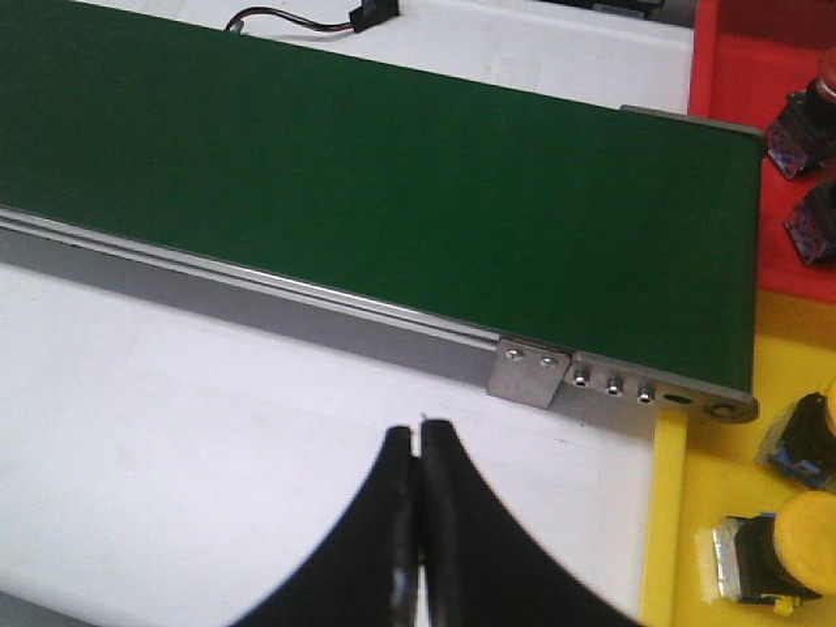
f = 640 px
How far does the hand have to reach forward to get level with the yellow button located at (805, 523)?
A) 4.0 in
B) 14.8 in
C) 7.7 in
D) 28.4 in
A)
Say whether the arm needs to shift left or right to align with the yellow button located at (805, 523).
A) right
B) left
A)
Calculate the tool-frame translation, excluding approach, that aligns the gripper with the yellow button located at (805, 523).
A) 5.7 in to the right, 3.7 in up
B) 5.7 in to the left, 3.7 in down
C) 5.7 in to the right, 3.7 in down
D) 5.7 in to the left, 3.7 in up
C)
